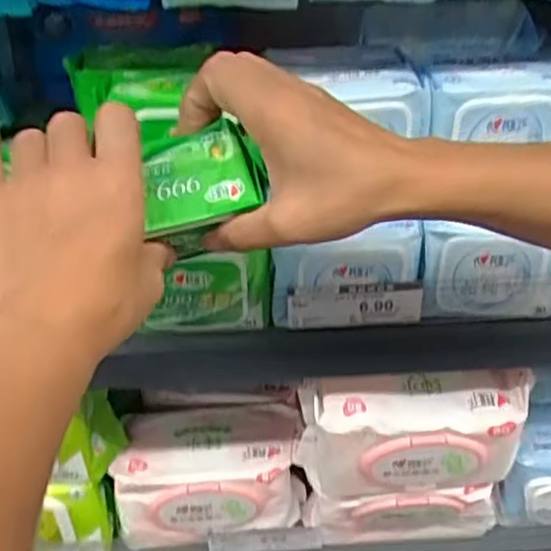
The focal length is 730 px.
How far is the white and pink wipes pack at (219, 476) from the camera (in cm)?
71.6
